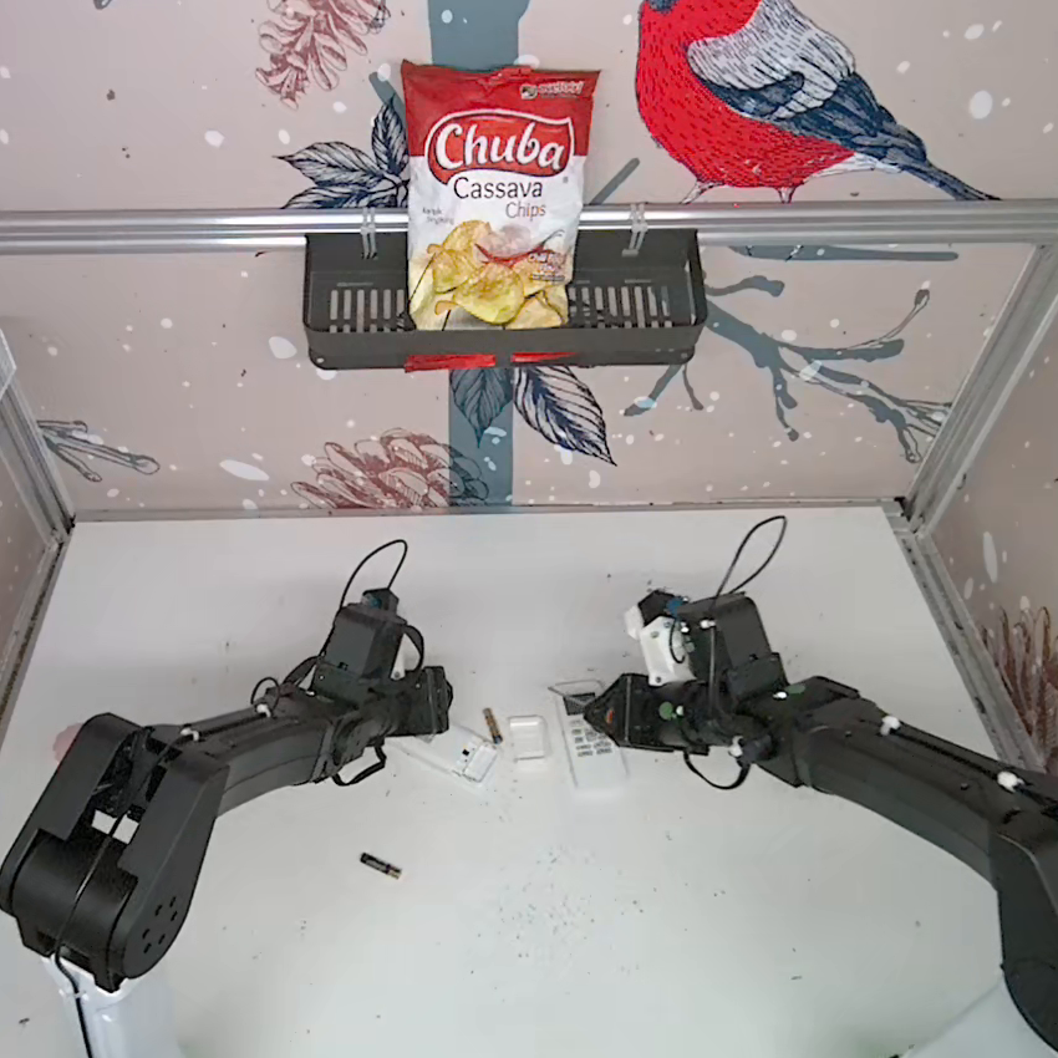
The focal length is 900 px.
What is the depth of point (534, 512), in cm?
126.6
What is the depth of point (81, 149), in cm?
91.9
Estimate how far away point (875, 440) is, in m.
1.200
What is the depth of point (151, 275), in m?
1.023
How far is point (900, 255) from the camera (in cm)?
100.7
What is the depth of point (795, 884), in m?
0.894
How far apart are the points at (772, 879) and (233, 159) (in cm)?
90.6
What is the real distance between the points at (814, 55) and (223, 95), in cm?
56.7
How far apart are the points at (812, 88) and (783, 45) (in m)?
0.055
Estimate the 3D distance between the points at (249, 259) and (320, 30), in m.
0.242
